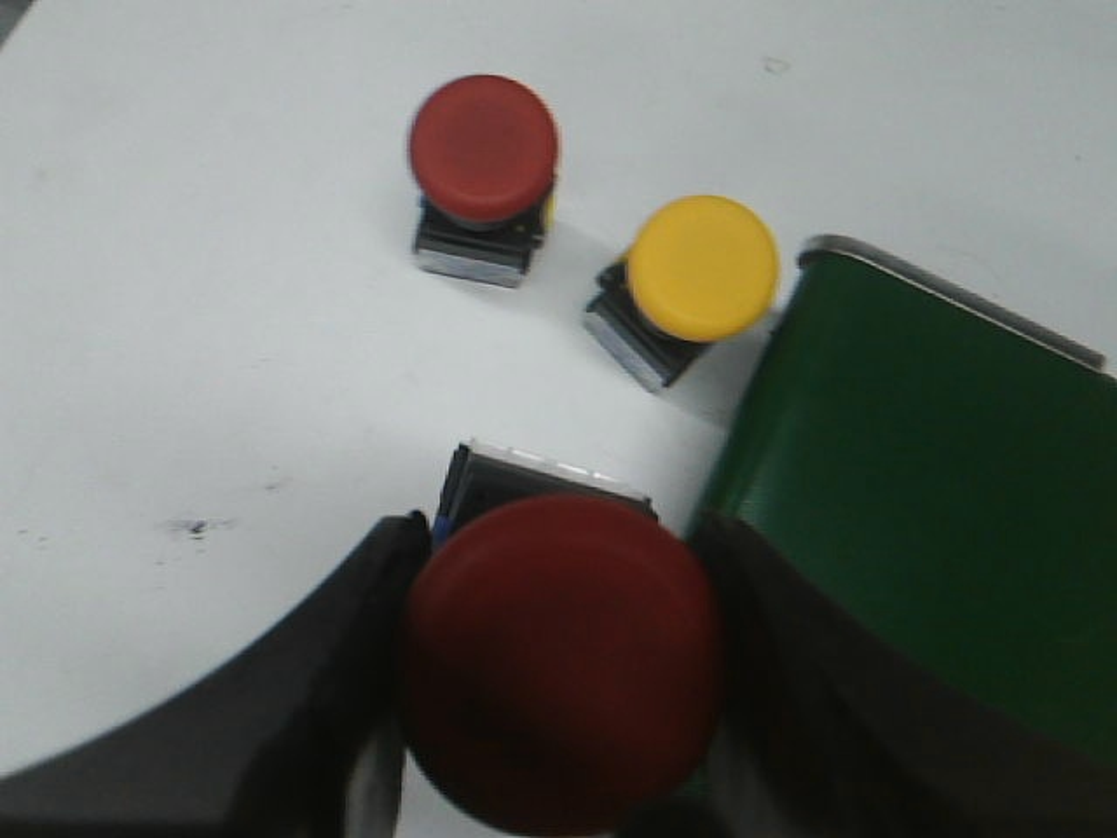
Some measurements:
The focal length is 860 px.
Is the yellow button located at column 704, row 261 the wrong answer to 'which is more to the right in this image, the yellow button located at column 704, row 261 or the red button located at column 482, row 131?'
No
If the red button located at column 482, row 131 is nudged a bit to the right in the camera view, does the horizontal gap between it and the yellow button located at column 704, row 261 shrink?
Yes
